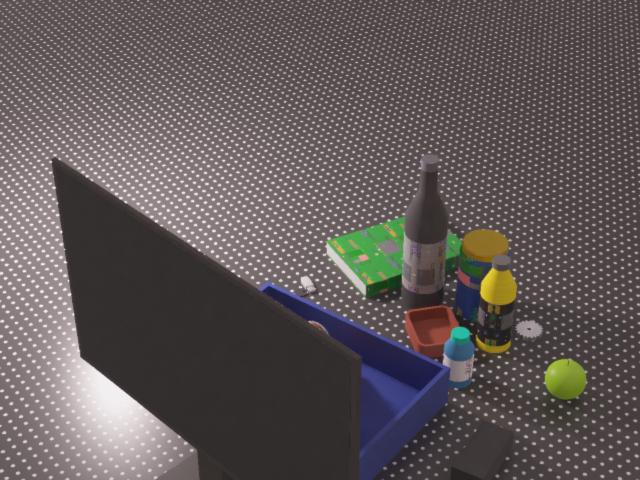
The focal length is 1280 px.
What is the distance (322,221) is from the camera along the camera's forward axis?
100.04 inches

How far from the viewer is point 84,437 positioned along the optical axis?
6.743 ft

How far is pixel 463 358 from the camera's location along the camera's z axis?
83.04 inches

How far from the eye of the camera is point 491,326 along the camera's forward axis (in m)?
2.187

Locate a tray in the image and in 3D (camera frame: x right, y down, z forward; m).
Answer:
(430, 329), at (0.196, 0.158, 2.267)

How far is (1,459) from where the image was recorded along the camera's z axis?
2.016 m

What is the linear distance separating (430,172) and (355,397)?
753mm

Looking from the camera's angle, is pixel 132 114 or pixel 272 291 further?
pixel 132 114

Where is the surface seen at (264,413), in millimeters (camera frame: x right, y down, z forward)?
(-72, 225, 1661)

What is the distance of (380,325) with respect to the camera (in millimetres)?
2281

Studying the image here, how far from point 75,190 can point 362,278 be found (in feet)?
2.342

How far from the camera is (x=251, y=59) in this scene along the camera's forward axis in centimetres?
309.0

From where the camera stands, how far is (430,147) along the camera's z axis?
9.071ft

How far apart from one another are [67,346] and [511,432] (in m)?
0.783

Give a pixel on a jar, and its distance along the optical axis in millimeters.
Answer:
(476, 268), 2210 millimeters

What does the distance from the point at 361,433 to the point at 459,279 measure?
1.189ft

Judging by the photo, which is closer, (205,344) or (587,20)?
(205,344)

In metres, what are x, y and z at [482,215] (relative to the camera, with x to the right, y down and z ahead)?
(0.324, -0.049, 2.557)

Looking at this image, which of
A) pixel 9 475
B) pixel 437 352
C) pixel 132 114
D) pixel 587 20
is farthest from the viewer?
pixel 587 20
